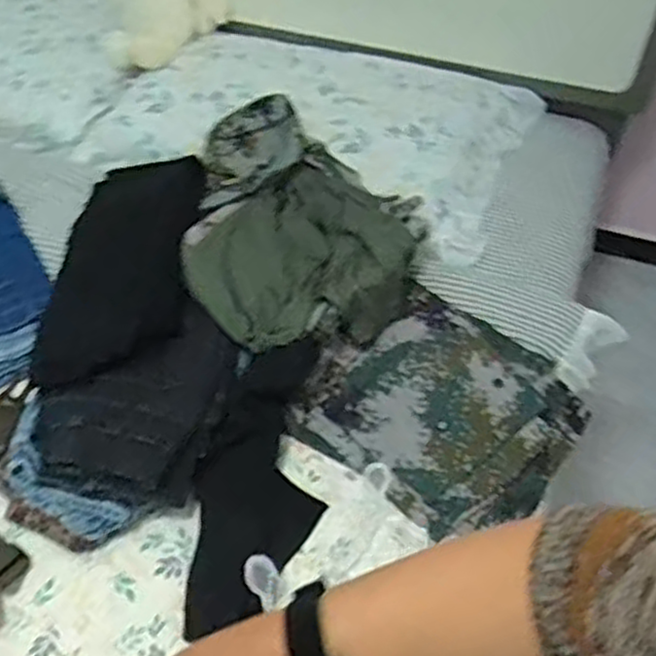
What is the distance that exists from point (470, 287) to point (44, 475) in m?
0.68

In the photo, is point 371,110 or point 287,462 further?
point 371,110

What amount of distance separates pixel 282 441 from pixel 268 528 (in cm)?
13.0

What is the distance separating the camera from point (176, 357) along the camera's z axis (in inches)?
40.58

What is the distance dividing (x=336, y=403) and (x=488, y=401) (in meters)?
0.21

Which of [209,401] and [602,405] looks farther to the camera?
[602,405]

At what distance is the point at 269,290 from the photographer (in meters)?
1.10

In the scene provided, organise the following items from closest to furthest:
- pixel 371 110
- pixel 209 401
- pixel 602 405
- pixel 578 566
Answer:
pixel 578 566
pixel 209 401
pixel 371 110
pixel 602 405

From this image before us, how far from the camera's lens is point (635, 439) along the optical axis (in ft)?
5.45

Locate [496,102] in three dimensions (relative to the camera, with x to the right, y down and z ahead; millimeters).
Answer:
(310, -416, 1396)

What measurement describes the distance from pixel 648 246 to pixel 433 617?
1599 mm

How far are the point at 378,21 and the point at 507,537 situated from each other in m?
1.38

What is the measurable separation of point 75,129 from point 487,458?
96.4 cm

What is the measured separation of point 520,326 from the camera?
1.11m

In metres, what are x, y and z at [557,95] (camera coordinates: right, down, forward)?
(0.423, -0.429, 1.399)

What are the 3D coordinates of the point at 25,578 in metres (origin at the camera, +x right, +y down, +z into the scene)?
(-0.379, 0.314, 0.957)

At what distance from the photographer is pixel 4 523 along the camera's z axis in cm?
99.8

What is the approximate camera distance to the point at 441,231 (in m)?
1.25

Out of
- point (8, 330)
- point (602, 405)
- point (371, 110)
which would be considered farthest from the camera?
point (602, 405)

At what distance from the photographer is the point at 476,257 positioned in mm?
1246

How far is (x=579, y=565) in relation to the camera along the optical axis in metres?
0.36

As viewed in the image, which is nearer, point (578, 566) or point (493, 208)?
point (578, 566)

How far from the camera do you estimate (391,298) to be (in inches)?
42.88
